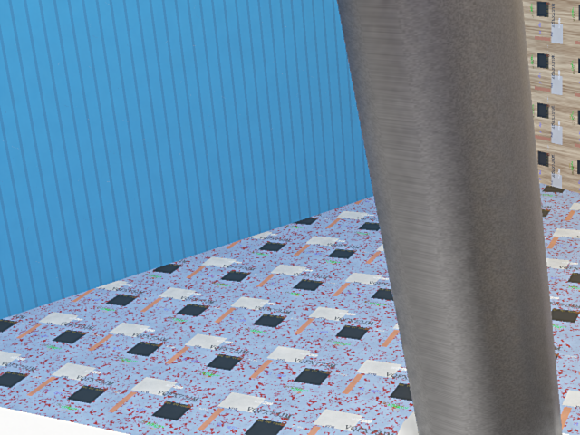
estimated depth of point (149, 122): 3.3 m.
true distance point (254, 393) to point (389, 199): 2.3 m.
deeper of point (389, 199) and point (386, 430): Point (386, 430).
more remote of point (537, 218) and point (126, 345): Point (126, 345).
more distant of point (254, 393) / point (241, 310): Point (241, 310).
